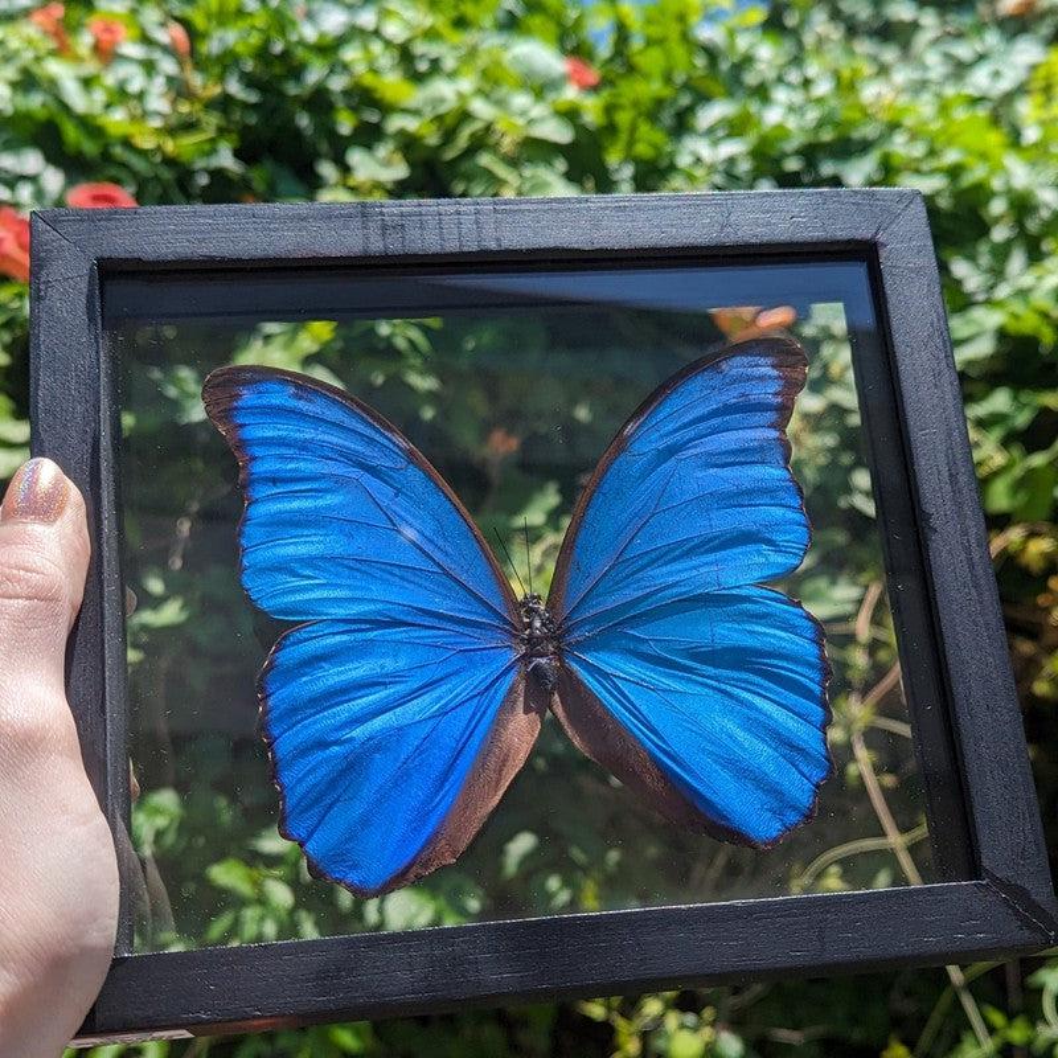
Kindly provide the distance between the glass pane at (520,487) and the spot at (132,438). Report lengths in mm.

81 mm

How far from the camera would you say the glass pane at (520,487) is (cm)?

33.6 cm

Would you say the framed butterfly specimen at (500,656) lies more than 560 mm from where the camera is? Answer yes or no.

no

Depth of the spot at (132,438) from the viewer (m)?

0.325 m

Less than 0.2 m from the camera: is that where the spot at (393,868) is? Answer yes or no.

no

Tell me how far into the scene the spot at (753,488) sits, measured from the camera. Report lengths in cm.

33.0 cm

